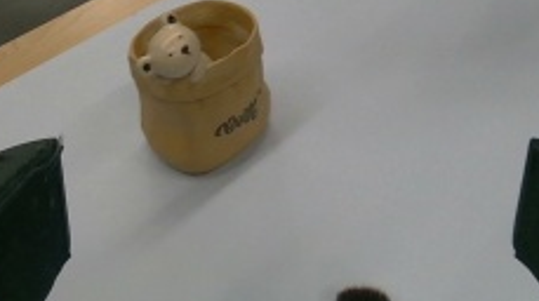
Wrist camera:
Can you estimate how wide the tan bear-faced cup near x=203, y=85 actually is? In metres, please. ~0.073 metres
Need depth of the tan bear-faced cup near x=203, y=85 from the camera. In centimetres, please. ~27.6 centimetres
